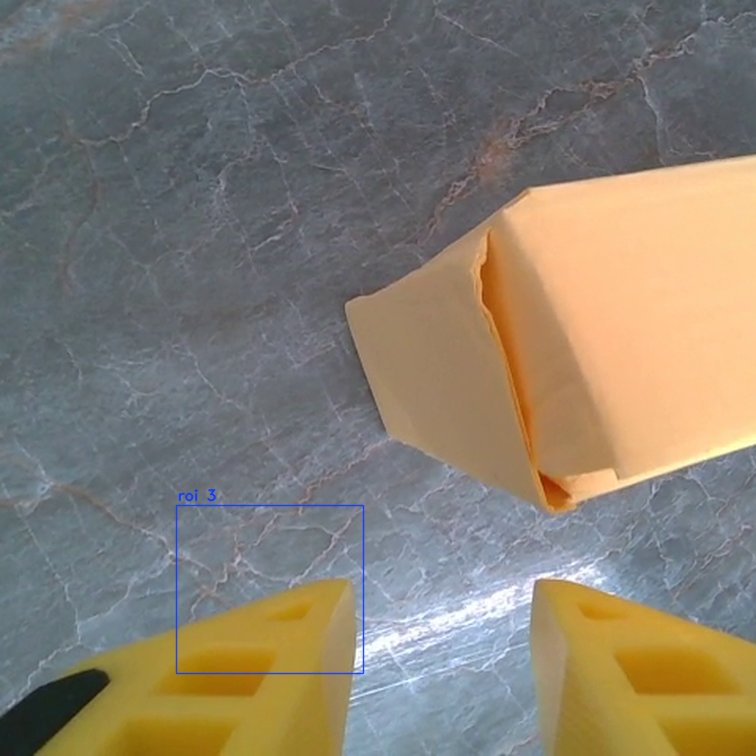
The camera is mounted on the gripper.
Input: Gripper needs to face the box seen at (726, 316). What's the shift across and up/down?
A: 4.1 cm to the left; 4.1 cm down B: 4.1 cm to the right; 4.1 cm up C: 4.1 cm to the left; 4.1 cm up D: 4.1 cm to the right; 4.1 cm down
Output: B: 4.1 cm to the right; 4.1 cm up
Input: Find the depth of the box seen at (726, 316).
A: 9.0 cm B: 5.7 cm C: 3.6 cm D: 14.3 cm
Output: A: 9.0 cm
